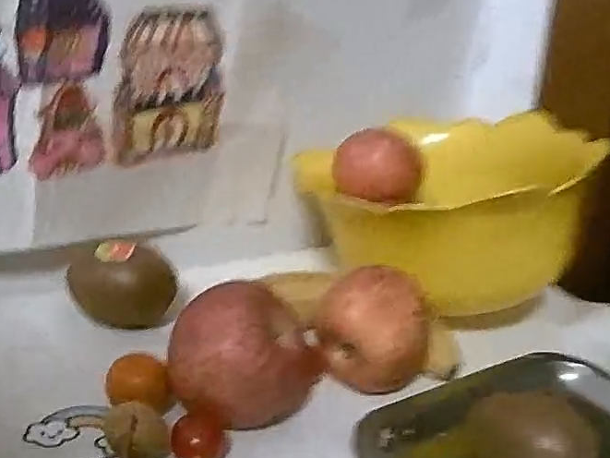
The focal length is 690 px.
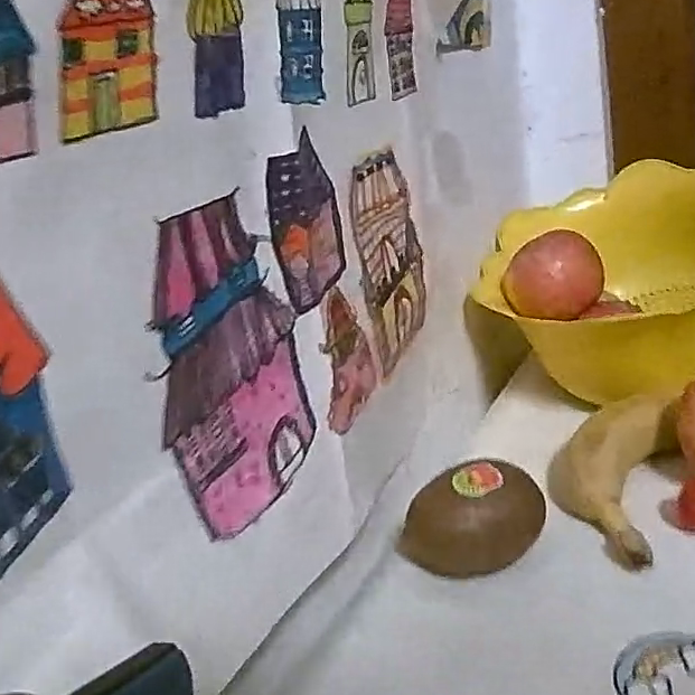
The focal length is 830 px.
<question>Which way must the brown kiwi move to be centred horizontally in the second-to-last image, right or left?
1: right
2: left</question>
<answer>1</answer>
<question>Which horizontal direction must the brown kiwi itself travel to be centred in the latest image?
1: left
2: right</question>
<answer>1</answer>
